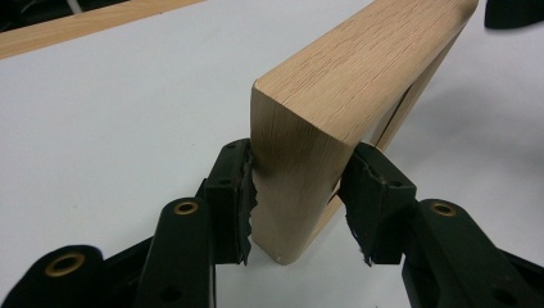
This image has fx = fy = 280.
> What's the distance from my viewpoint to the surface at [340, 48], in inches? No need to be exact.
3
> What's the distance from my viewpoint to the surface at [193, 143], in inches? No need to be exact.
9
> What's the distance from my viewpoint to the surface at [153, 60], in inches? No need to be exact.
11
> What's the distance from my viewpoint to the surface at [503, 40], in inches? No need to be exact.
13
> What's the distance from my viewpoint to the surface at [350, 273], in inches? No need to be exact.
6
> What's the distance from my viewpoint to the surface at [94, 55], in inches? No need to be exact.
11
